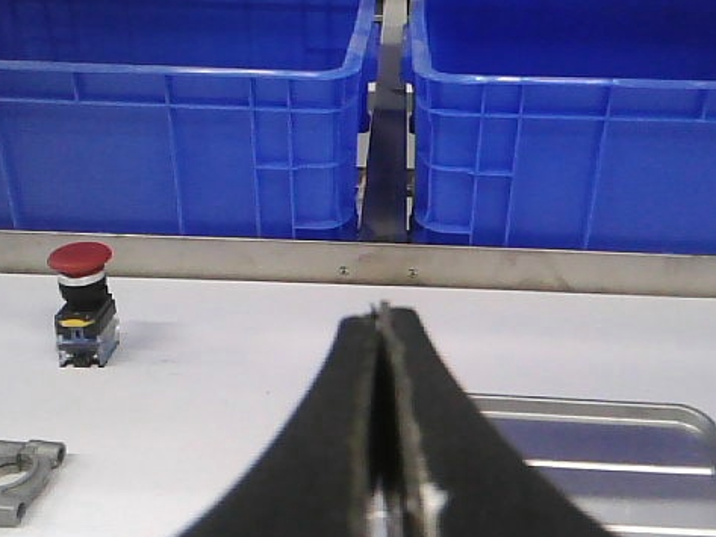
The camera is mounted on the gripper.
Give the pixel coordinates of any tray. [674, 425]
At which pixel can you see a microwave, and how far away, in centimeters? I can't spot any microwave.
